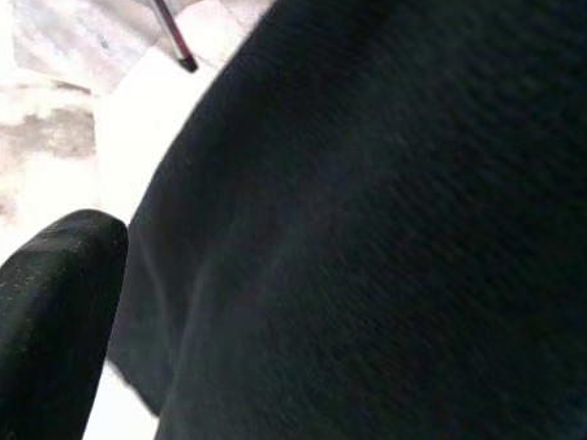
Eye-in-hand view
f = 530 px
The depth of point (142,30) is 103 cm.
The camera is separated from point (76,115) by 92 cm.
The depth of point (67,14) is 102 cm.
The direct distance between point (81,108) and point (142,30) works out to 22 cm.
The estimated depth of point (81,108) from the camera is 93 cm.
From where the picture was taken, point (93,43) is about 100 cm away.
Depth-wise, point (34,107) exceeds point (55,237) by 84 cm.
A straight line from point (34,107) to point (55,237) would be 97 cm long.
